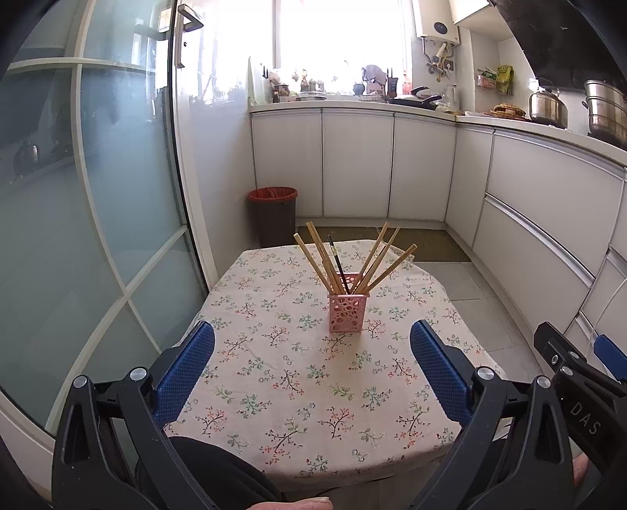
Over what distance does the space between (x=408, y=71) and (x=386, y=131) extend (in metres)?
0.870

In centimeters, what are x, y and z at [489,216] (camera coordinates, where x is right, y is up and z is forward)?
(83.4, 19.0, 91.9)

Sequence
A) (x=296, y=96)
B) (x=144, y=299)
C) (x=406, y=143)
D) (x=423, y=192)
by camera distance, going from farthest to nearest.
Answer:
(x=296, y=96) > (x=423, y=192) > (x=406, y=143) > (x=144, y=299)

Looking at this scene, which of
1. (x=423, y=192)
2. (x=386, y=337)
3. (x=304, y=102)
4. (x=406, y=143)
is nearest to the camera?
(x=386, y=337)

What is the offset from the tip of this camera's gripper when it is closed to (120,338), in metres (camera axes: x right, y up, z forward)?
(-0.297, -0.092, 0.137)

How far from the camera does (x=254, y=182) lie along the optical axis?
1367mm

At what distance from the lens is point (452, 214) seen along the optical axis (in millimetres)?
1312

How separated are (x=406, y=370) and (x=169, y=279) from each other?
50.9cm

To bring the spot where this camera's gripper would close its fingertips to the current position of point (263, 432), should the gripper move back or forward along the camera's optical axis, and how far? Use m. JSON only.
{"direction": "forward", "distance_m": 0.162}

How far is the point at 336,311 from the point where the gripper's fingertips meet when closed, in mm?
331

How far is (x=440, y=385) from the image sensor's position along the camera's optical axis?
0.250ft

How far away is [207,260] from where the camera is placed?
61.3 centimetres

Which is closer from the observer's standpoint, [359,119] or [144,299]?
[144,299]

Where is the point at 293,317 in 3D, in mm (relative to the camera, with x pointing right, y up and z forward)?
(-44, -134, 520)

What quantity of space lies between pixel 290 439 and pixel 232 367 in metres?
0.178

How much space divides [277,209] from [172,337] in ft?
2.802

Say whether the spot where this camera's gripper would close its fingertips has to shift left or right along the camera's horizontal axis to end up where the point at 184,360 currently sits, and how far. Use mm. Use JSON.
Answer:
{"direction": "left", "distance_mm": 51}

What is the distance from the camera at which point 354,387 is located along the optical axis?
1.199ft

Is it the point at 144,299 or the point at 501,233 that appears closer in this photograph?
the point at 144,299

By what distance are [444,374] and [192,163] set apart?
0.609m

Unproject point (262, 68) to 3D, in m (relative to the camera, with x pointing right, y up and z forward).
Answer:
(-0.346, 1.261, 1.234)

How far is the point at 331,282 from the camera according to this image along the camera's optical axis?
1.574ft

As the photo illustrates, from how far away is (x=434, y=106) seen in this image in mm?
1187

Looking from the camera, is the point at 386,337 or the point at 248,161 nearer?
the point at 386,337

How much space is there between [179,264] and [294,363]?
33.8 cm

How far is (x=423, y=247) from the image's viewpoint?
130.3 cm

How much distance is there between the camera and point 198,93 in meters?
0.625
